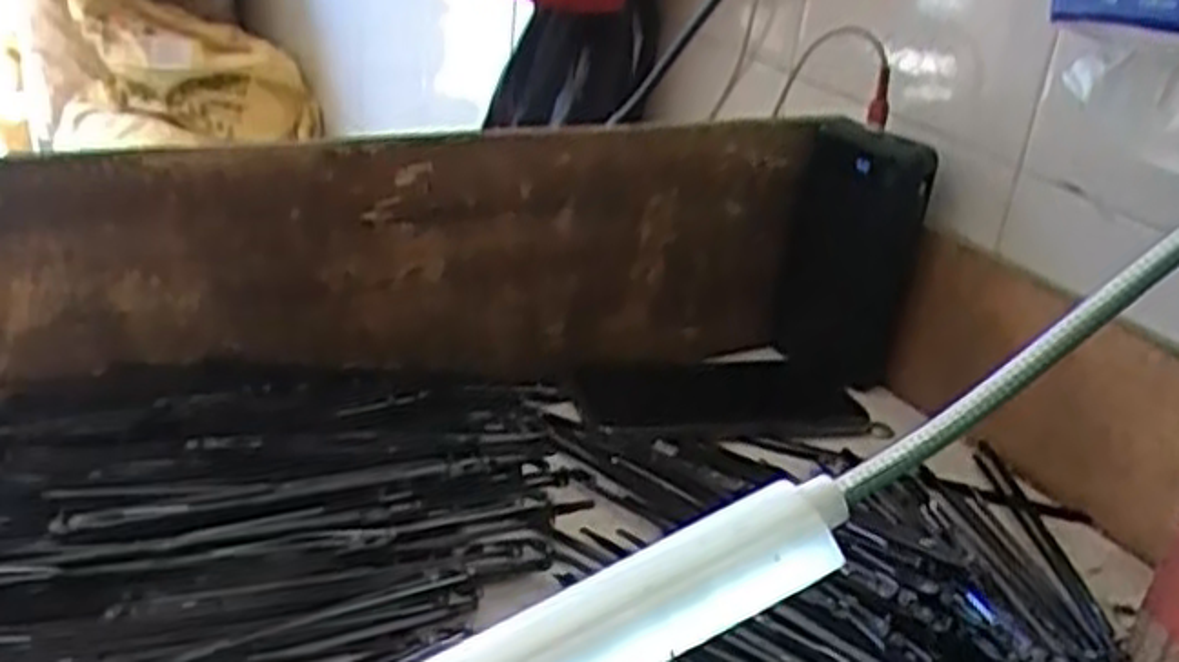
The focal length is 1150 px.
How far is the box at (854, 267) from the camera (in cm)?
72.1
